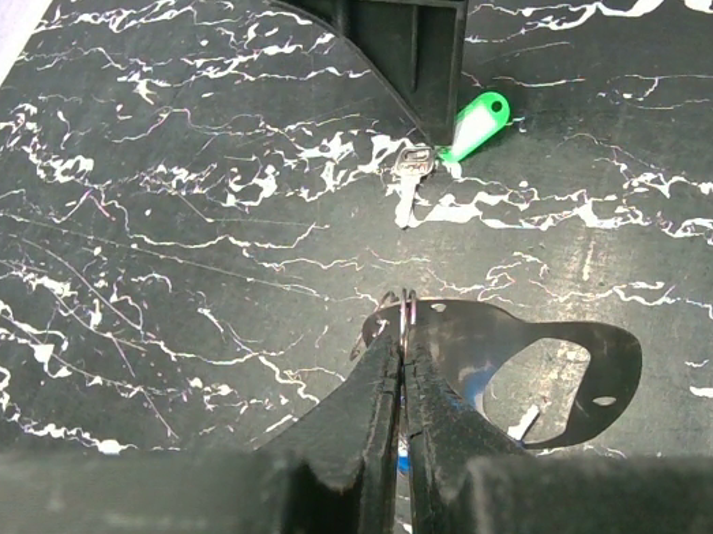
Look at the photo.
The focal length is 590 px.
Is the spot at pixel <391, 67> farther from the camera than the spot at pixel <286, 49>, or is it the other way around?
spot at pixel <286, 49>
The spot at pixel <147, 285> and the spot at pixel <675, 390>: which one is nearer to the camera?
spot at pixel <675, 390>
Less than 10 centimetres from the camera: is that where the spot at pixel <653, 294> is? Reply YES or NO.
NO
